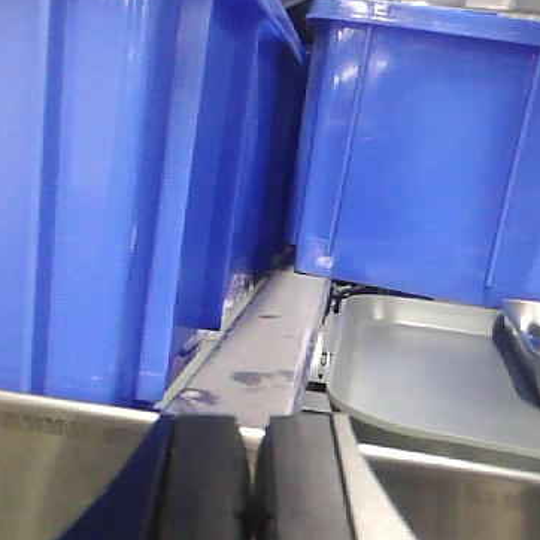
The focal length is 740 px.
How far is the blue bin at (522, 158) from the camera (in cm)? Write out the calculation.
Actual span ≈ 16.4 cm
Edges: (512, 296), (534, 21)
Apparent span = sqrt((534 - 512)^2 + (296 - 21)^2) = 276 px
Distance = focal length * actual span / apparent span = 740 * 16.4 / 276 = 44.0 cm
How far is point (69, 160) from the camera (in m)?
0.221
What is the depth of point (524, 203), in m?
0.452
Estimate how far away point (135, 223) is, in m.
0.225
